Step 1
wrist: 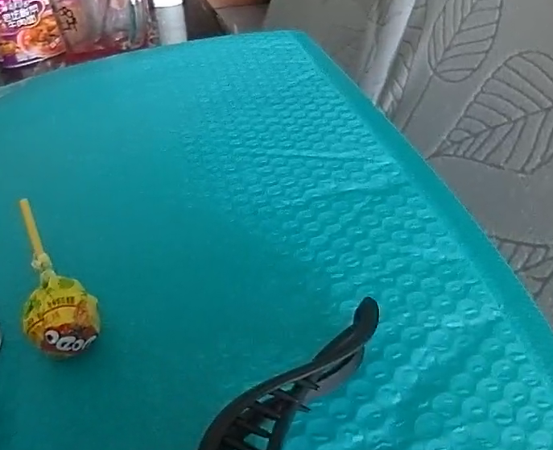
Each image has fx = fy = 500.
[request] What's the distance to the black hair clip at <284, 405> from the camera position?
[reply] about 11.4 centimeters
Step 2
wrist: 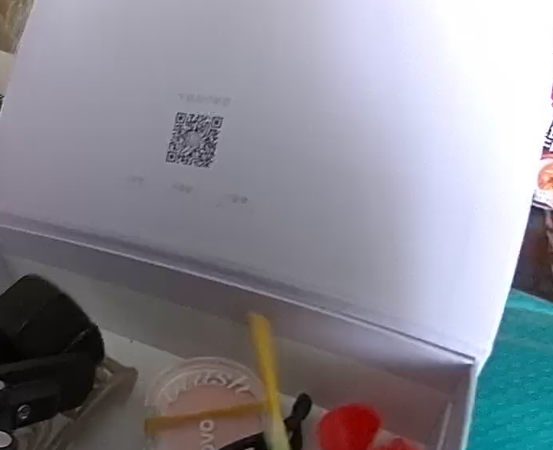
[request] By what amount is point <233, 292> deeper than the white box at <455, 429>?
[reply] about 3.9 centimeters
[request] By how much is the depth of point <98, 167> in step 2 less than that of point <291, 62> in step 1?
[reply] 13.4 centimeters
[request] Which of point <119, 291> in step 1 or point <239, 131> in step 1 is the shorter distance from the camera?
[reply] point <119, 291> in step 1
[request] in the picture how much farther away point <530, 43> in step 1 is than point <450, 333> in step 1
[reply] about 17.1 centimeters
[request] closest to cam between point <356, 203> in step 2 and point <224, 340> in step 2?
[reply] point <356, 203> in step 2
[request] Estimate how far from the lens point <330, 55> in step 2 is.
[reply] about 15.6 centimeters
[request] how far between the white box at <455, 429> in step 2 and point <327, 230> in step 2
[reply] about 7.0 centimeters
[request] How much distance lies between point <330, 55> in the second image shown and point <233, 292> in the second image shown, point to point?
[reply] about 8.5 centimeters
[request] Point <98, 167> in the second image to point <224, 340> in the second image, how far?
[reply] about 8.2 centimeters
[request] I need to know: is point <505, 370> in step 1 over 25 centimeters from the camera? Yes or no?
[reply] no
